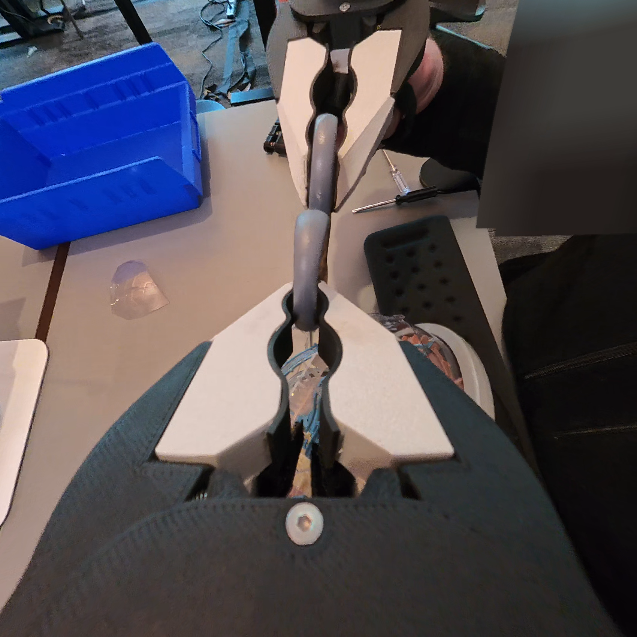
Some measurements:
Camera distance of the spot at <636, 405>?
From where the picture was taken, the spot at <636, 405> is about 20.2 centimetres away.
Figure out whether the spot at <449, 486> or the spot at <152, 325> is nearer the camera.
Comparing the spot at <152, 325> with the spot at <449, 486>, the nearer to the camera is the spot at <449, 486>.
Estimate how far from the lens the spot at <562, 437> is.
Judging by eye, the spot at <562, 437> is 24.4 centimetres from the camera.
Which lies at the greater depth: the spot at <63, 444> or the spot at <333, 211>?
Looking at the spot at <63, 444> and the spot at <333, 211>, the one further back is the spot at <63, 444>.
